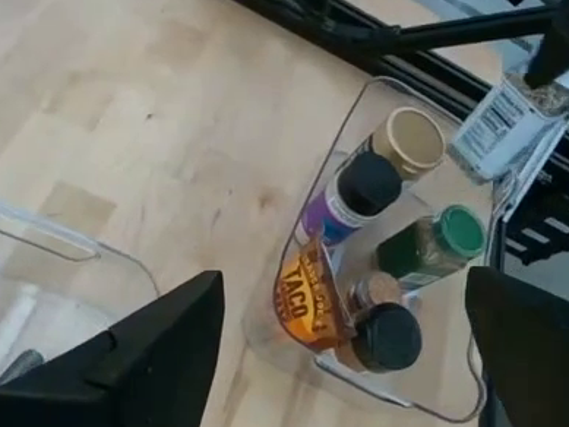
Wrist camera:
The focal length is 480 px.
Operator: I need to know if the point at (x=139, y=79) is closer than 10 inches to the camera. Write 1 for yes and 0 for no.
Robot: 0
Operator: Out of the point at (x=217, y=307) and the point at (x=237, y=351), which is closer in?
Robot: The point at (x=217, y=307).
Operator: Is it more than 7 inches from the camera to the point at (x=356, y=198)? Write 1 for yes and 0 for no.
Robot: 1
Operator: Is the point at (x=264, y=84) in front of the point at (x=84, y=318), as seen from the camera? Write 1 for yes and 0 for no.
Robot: 0
